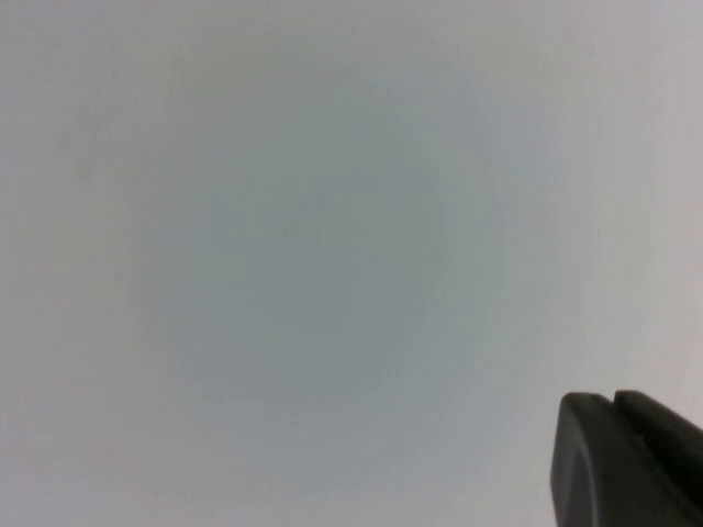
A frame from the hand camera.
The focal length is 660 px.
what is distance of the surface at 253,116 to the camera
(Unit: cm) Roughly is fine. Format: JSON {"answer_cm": 33}
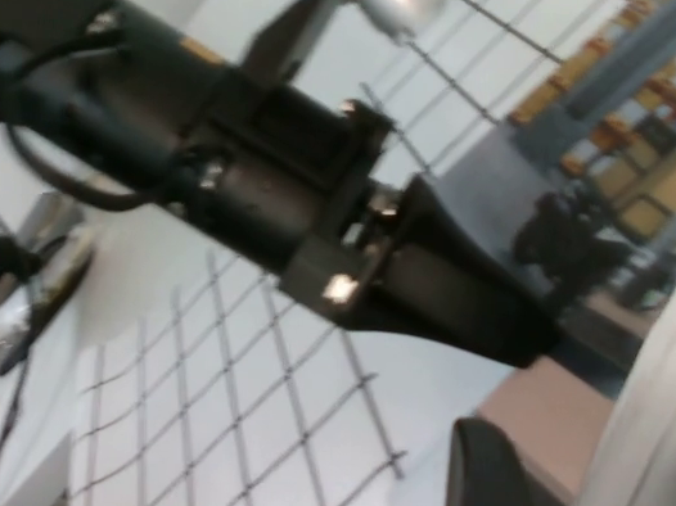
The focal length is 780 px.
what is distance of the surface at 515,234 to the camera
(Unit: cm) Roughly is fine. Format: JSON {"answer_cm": 33}
